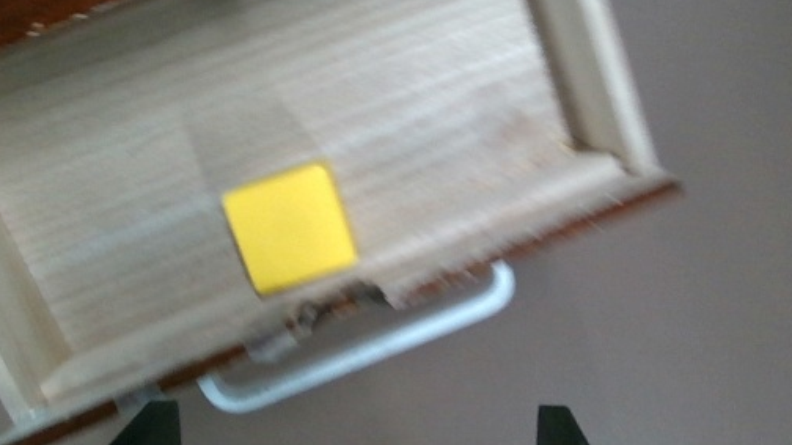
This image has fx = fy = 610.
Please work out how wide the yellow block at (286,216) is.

From the image, the width of the yellow block at (286,216) is estimated at 5.2 centimetres.

